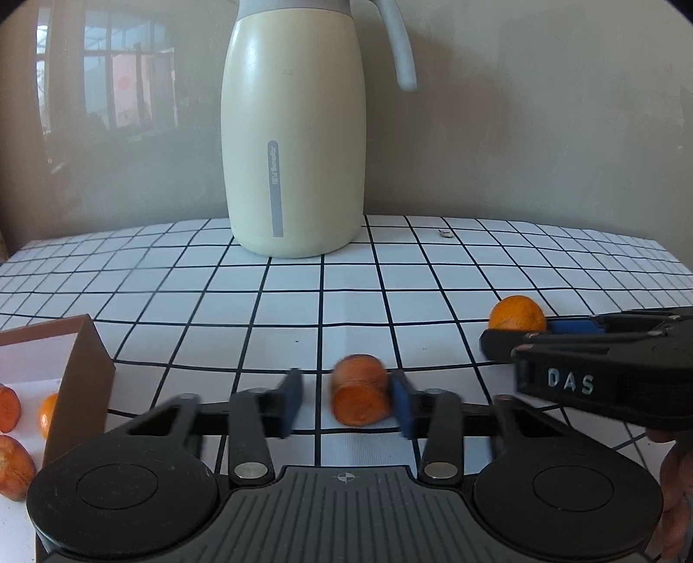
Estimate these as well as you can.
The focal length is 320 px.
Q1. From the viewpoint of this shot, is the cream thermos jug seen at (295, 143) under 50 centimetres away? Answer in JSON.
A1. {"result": true}

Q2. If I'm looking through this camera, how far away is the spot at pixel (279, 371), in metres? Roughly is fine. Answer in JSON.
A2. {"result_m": 0.18}

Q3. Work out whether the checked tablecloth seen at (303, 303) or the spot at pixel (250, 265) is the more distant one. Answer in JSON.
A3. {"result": "spot at pixel (250, 265)"}

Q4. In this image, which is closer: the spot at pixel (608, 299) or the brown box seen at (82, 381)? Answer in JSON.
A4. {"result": "brown box seen at (82, 381)"}

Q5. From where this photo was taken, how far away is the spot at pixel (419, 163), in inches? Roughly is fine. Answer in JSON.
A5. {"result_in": 14}

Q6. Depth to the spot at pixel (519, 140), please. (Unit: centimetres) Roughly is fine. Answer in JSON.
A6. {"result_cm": 34}

